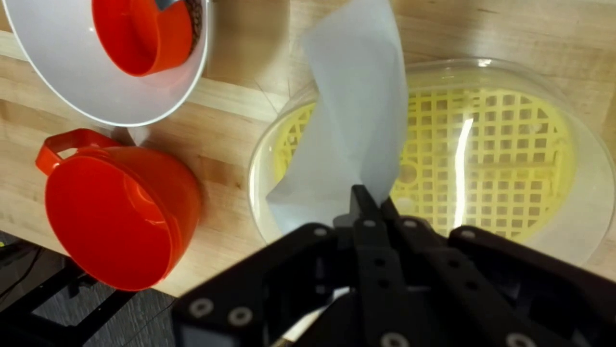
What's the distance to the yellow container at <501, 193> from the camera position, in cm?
approximately 28.0cm

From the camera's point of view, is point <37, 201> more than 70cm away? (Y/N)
N

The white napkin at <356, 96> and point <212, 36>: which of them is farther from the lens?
point <212, 36>

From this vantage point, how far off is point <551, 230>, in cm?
approximately 28.1cm

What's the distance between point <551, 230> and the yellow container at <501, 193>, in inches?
approximately 2.0in

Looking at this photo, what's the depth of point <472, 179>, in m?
approximately 0.281m

